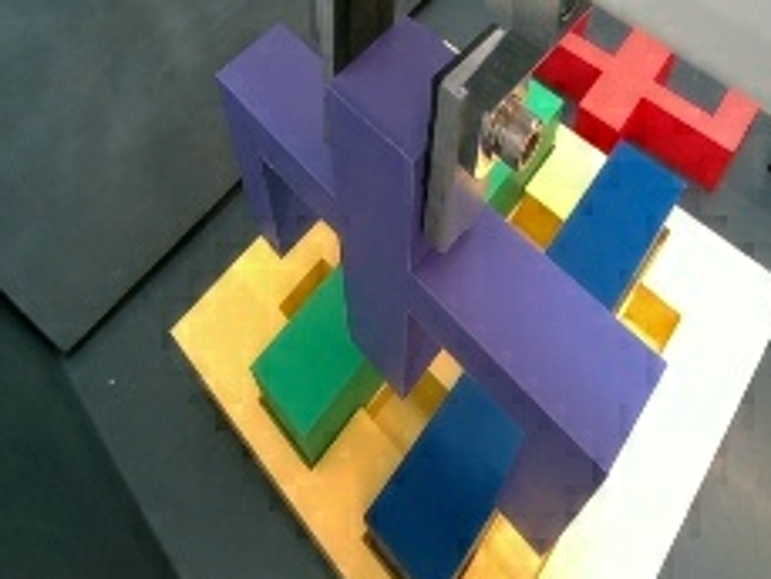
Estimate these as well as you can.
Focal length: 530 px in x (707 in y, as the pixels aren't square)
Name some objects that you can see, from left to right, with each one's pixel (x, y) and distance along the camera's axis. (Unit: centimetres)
1. green block: [311, 378]; 23.5 cm
2. green block: [503, 186]; 28.1 cm
3. blue block: [614, 227]; 25.8 cm
4. red plastic block: [621, 95]; 36.3 cm

